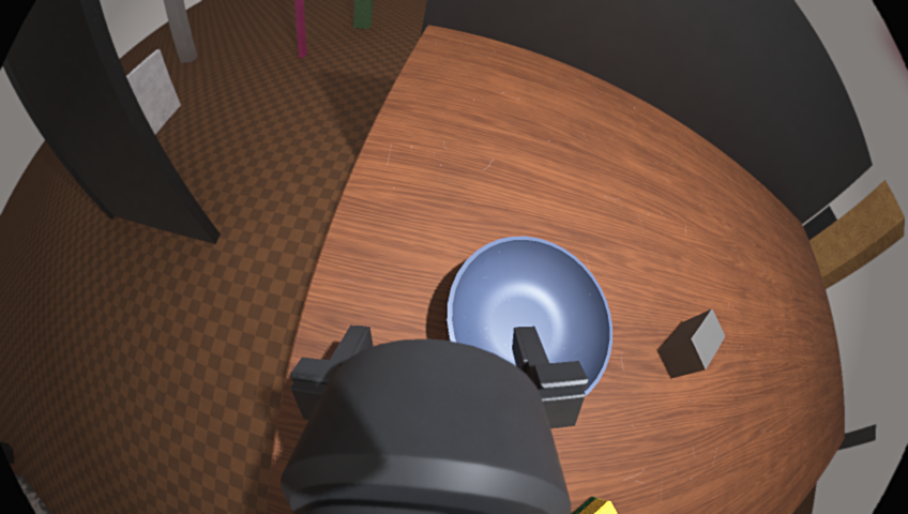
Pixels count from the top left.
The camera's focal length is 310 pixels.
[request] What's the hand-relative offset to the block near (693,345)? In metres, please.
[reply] Right by 0.220 meters, then down by 0.054 meters, then forward by 0.046 meters.
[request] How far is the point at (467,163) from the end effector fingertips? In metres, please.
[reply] Approximately 0.202 meters.
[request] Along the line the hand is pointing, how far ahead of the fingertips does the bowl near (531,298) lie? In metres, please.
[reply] Approximately 0.088 meters.
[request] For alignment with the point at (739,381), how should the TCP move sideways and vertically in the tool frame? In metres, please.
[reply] Right by 0.378 meters, then down by 0.147 meters.
